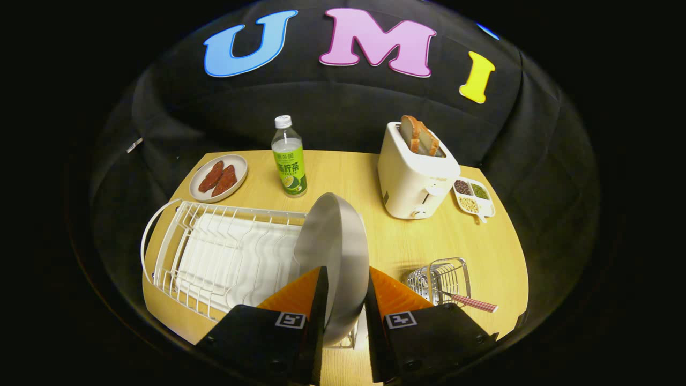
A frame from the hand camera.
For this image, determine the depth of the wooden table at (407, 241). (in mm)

331 mm

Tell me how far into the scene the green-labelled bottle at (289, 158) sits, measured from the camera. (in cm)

29.8 cm

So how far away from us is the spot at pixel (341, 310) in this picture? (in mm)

87 mm

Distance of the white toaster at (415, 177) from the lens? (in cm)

27.0 cm

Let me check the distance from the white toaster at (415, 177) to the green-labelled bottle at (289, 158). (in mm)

222 mm

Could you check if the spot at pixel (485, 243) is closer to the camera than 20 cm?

No

